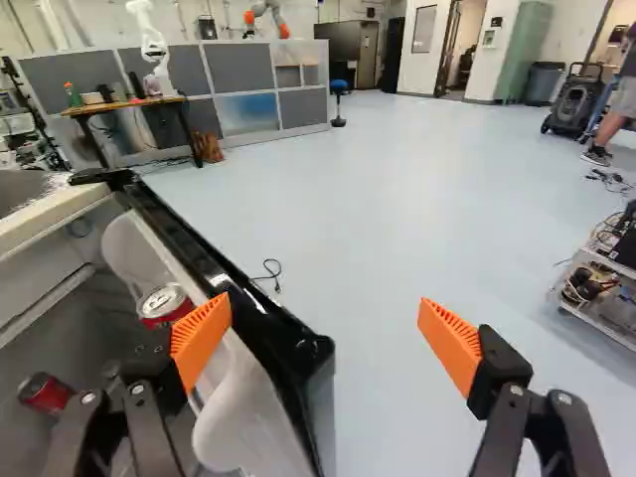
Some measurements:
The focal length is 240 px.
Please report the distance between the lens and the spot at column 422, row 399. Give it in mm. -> 835 millimeters
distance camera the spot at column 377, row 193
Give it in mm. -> 2168 millimeters
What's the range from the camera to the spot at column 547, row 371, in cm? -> 90.7 centimeters
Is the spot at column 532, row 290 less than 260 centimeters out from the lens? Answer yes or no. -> Yes
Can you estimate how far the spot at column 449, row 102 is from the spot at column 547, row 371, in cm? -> 729.0 centimeters
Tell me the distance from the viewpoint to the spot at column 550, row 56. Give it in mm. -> 5319 millimeters
